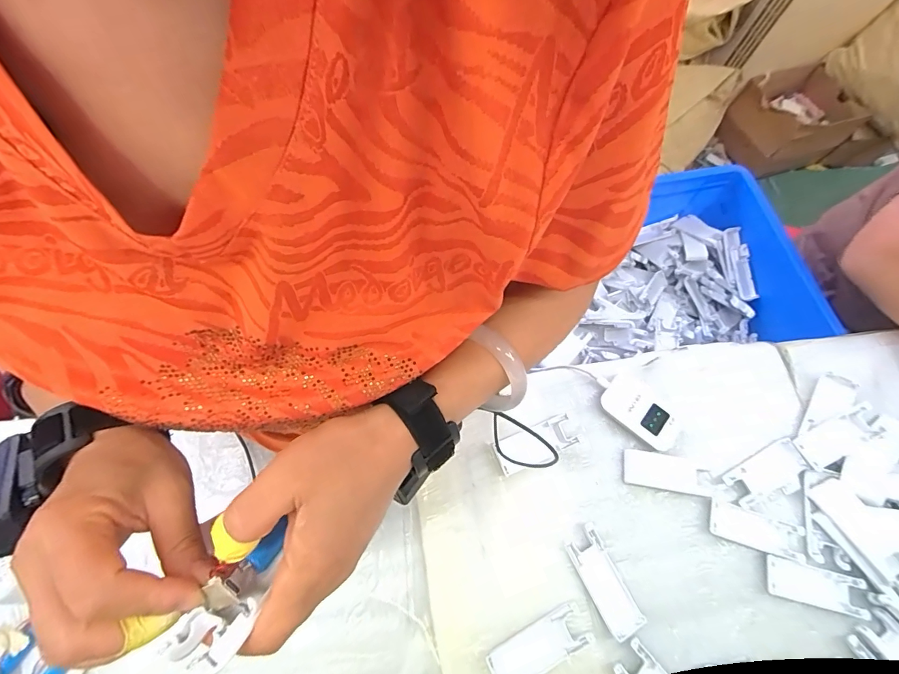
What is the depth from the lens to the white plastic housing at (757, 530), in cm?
46.9
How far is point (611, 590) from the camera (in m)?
0.437
